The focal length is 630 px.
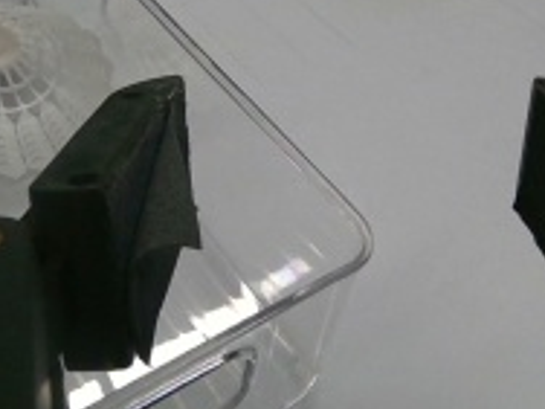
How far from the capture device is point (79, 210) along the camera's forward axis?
7.8 centimetres

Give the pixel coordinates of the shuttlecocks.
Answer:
(7, 85)

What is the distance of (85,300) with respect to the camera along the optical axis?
8.3 centimetres

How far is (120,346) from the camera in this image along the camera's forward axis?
8.6cm

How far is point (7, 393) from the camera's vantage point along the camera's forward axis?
0.186 feet
